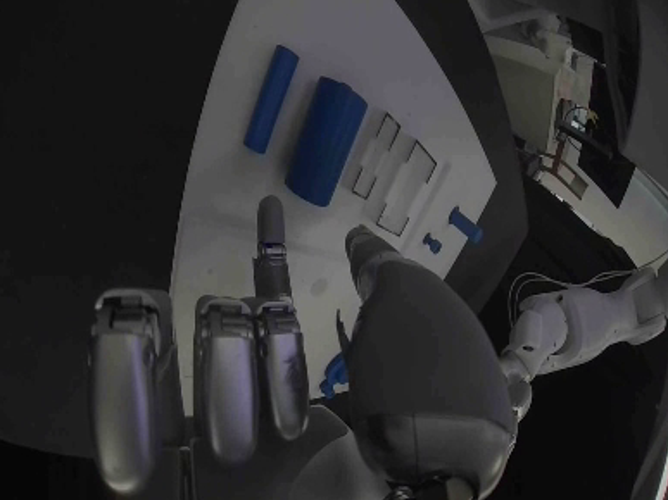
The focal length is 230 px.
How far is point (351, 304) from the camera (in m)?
0.259
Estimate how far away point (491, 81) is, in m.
0.188
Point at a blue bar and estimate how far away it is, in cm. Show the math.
Pixel: (278, 78)
Edges: (253, 149), (288, 50)
Size in pixels = sqrt((288 - 253)**2 + (149 - 50)**2) = 105 px
Real size ~ 5.1 cm
Distance from the camera = focal length * real size / size in pixels = 230 * 5.1 / 105 = 11.2 cm
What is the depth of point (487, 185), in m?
0.277
